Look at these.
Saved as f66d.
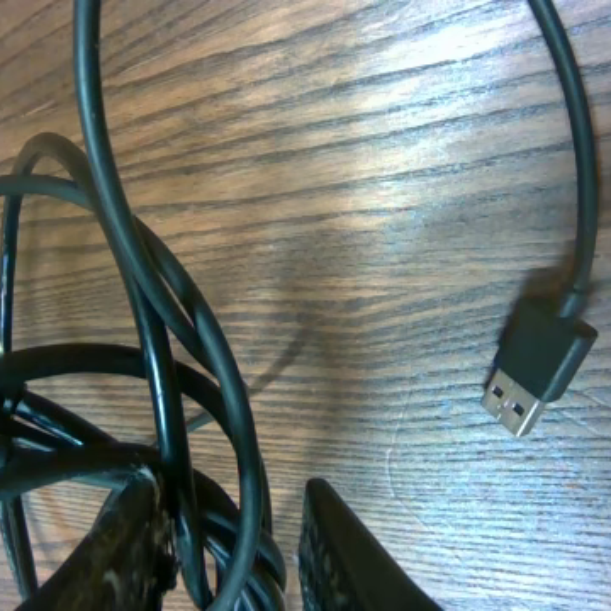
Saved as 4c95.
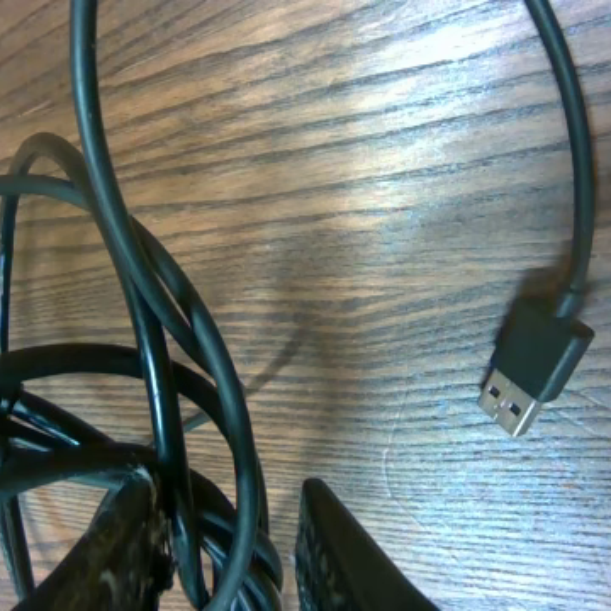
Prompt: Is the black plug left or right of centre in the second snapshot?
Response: Right.

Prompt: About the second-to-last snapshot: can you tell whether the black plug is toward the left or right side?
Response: Right.

